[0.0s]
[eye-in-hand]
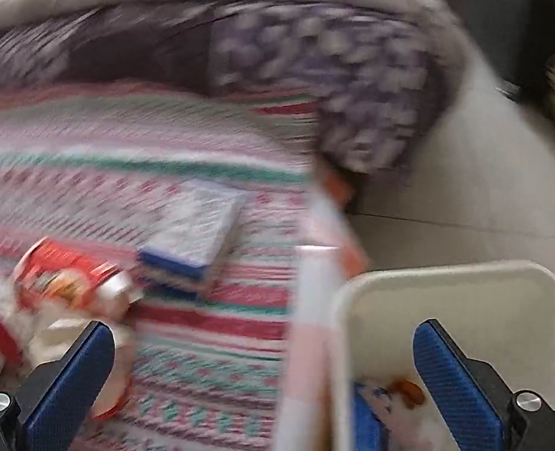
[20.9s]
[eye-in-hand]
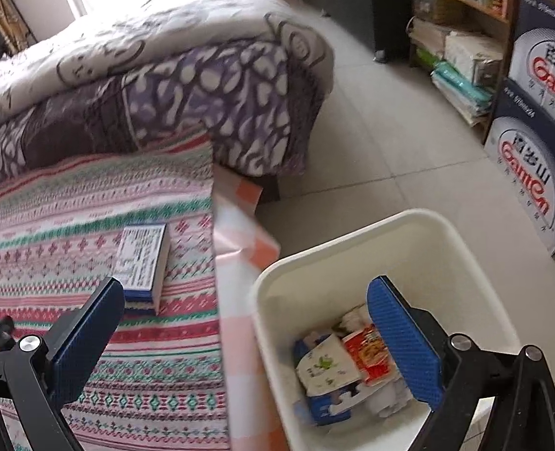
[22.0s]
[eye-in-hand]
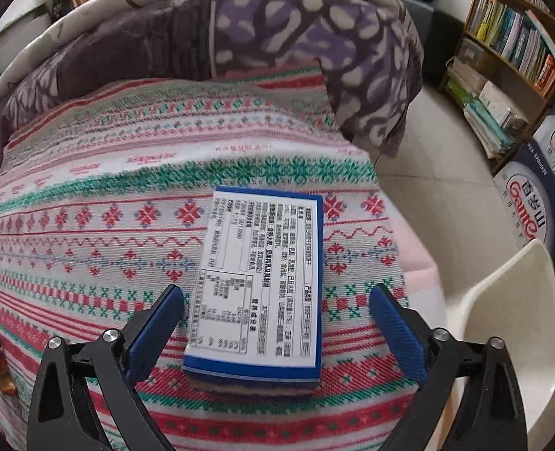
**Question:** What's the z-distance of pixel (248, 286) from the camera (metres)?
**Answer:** ~0.096 meters.

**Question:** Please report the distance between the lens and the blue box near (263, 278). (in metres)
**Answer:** ~0.098 meters.

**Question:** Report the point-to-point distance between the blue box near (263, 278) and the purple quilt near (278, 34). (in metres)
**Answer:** ~0.258 meters.

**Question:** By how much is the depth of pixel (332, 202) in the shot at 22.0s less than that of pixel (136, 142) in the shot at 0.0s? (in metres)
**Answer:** 0.250 meters.

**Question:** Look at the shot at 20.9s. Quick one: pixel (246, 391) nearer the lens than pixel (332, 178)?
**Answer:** Yes.

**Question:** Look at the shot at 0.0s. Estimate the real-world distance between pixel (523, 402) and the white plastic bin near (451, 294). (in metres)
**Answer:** ~0.238 meters.

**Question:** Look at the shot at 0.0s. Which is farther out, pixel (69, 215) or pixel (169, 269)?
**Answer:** Pixel (69, 215).

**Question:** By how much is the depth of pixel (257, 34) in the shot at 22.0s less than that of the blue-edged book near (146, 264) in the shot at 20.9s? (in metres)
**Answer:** 0.089 meters.

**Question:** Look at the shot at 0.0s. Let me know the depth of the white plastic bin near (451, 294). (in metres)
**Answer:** ~0.283 meters.

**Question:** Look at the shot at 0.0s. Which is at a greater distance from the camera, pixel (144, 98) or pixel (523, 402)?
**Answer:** Pixel (144, 98).

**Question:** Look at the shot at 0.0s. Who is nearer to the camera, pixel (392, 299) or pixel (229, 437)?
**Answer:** Pixel (229, 437).

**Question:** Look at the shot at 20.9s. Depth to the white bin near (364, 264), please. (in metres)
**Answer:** ~0.324 meters.

